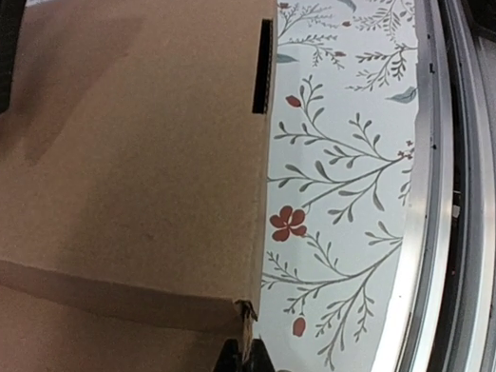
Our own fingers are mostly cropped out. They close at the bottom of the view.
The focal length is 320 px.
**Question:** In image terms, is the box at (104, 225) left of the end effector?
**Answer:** yep

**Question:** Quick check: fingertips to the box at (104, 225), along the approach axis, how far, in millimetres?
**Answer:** 16 mm from the fingertips.

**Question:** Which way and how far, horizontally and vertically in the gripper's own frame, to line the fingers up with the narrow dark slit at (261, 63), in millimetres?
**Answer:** It's 6 mm to the right and 80 mm up.

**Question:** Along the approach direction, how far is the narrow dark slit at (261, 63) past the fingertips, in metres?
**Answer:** About 0.065 m.

